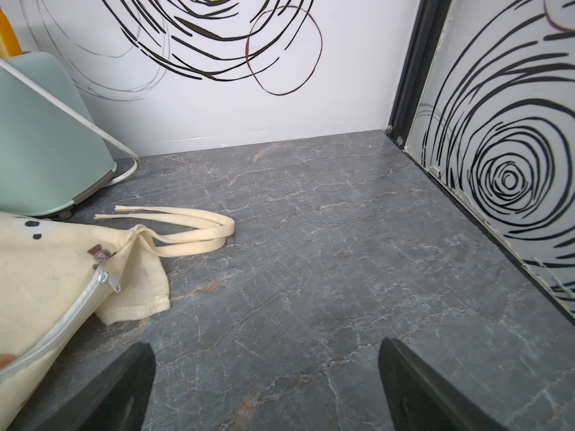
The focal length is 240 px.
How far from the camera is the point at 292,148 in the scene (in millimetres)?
403

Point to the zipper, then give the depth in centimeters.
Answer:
(51, 335), 14.4 centimeters

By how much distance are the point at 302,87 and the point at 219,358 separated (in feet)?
1.26

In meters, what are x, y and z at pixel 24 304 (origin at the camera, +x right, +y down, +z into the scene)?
(-0.171, 0.054, 0.142)

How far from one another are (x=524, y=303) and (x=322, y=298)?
0.16 meters

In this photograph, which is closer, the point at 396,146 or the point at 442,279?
the point at 442,279

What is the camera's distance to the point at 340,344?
187mm

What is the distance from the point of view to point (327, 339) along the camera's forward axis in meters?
0.19

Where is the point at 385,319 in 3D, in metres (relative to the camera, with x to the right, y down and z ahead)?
(0.077, 0.078, 0.201)

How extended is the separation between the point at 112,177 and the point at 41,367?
0.26 meters

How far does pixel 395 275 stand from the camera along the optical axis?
230 millimetres

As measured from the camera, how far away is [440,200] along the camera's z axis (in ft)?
0.99

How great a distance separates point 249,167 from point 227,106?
0.400ft

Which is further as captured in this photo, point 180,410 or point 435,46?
point 435,46

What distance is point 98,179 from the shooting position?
12.05 inches

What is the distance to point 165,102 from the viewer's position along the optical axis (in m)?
0.39

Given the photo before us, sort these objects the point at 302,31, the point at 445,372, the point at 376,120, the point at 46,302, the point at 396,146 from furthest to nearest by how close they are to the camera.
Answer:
the point at 376,120, the point at 396,146, the point at 302,31, the point at 445,372, the point at 46,302

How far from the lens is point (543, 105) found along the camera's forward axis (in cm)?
25.6
